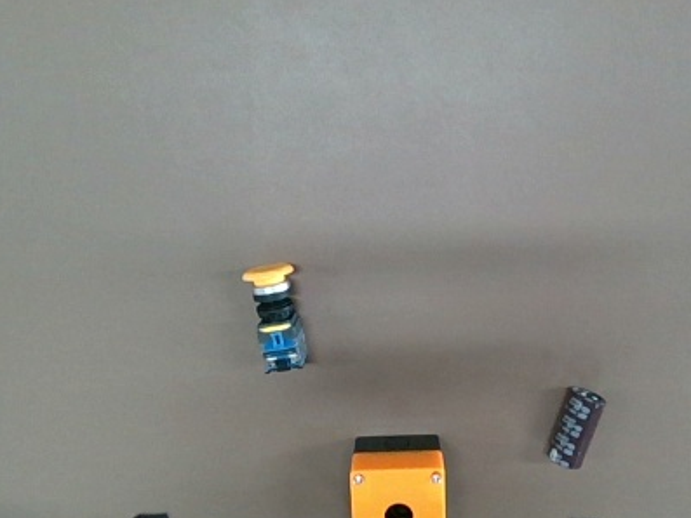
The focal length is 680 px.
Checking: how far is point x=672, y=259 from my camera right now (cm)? 51.9cm
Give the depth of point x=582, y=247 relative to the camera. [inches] 20.6in
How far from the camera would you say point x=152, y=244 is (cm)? 54.8cm
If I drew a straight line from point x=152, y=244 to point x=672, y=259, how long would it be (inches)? 16.3in
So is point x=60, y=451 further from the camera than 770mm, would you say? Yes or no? no
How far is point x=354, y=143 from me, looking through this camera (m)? 0.523m
